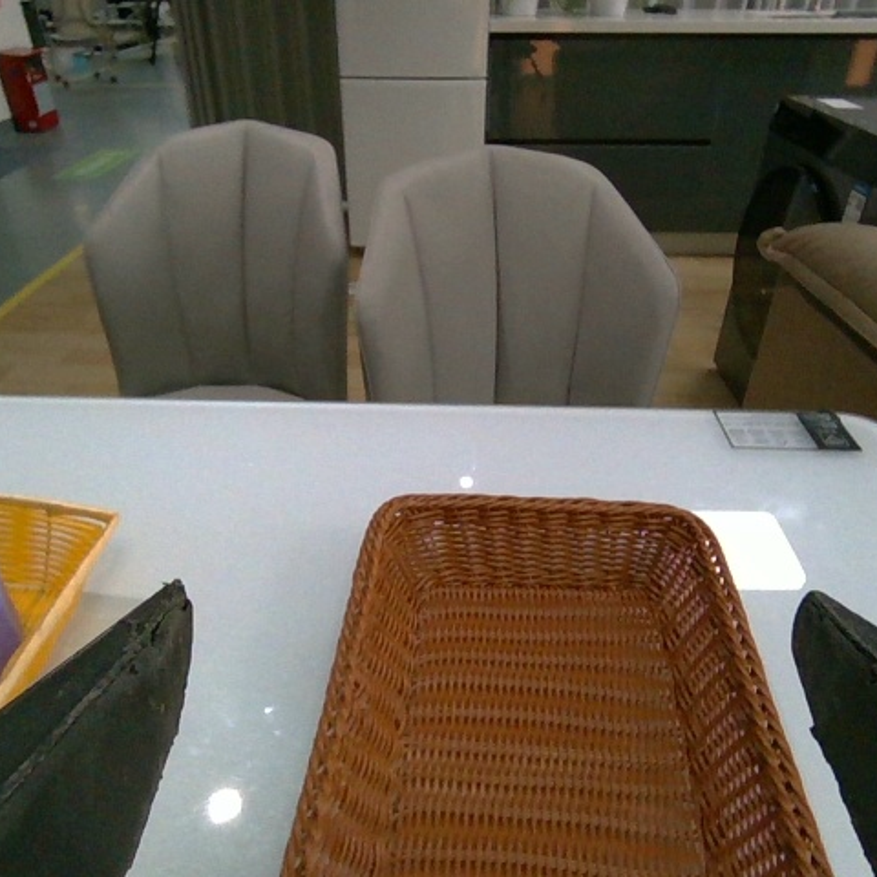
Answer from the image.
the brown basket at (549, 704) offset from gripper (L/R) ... right 0.07 meters
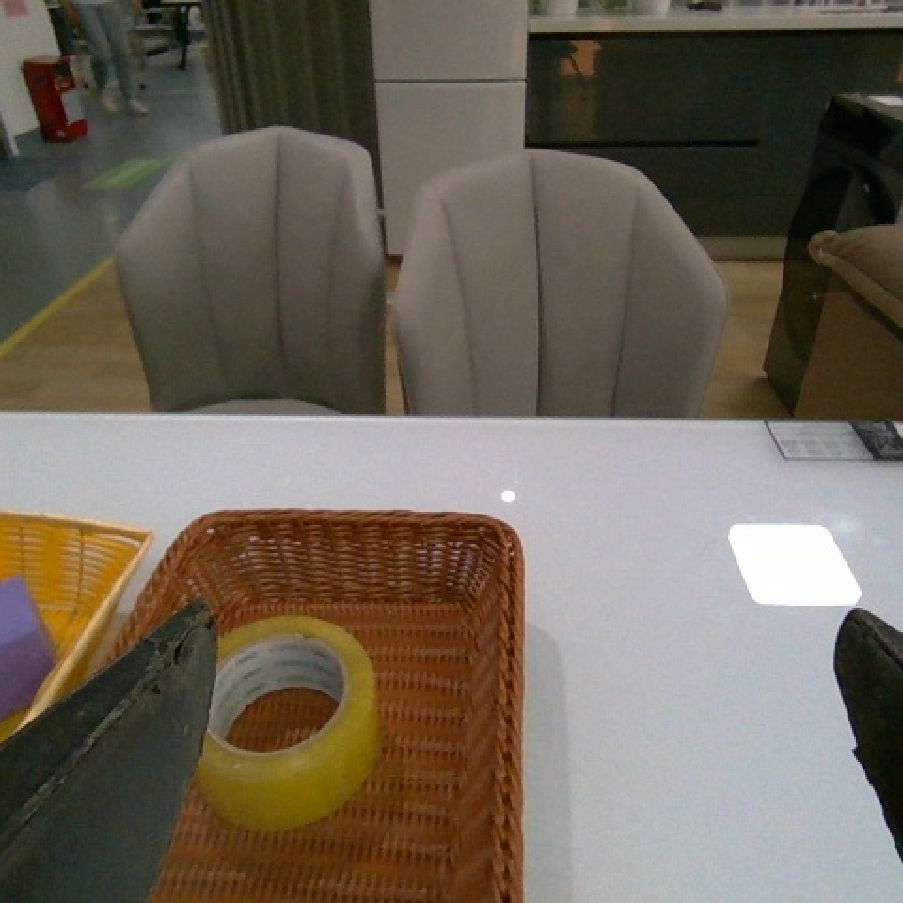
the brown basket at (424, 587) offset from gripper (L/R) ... left 0.04 meters
